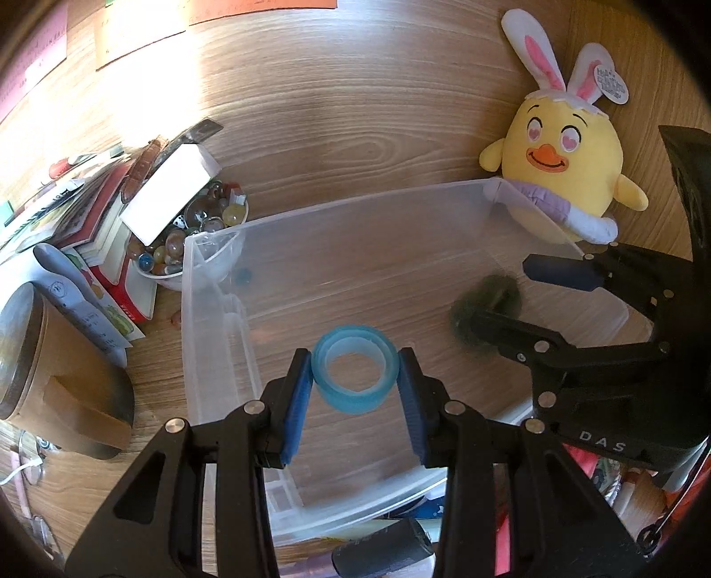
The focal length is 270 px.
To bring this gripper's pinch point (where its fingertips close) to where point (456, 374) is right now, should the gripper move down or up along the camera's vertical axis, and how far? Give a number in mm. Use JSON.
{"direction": "down", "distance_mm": 25}

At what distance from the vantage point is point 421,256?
23.6 cm

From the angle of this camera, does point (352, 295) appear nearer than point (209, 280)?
No

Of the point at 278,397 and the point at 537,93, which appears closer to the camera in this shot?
the point at 278,397

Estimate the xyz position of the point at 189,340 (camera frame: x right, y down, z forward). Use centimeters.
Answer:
(-7.2, 2.3, 10.1)

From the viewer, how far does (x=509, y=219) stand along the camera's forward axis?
21.4 centimetres

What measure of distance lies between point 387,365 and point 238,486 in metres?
0.082

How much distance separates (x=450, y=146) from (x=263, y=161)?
21.2 cm

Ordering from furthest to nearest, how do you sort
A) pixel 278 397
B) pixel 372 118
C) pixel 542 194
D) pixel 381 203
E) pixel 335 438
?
pixel 372 118, pixel 542 194, pixel 381 203, pixel 335 438, pixel 278 397

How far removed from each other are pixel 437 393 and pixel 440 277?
0.154 metres

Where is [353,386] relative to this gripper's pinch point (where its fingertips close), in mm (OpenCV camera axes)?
(-1, 29, 39)

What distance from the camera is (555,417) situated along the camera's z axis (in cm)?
6.7

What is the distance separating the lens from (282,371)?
0.572ft

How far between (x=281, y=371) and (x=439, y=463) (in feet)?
0.434

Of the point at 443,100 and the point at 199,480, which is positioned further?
the point at 443,100

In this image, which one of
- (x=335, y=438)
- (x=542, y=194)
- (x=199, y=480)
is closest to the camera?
(x=199, y=480)

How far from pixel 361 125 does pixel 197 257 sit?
0.195 m

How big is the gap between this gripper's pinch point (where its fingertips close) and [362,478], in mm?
77

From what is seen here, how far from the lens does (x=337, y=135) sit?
23.3cm

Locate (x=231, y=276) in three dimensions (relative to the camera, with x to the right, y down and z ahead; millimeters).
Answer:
(-86, -8, 176)

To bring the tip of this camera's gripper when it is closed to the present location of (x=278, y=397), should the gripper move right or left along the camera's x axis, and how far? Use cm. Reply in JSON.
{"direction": "left", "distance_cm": 2.6}

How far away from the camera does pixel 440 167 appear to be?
0.301 meters

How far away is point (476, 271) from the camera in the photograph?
234mm

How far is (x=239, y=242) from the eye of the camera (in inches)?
6.24

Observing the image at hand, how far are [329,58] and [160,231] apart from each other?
0.196m

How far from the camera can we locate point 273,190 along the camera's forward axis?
0.251m

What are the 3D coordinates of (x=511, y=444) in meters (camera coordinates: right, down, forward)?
(0.048, 0.048, 0.064)
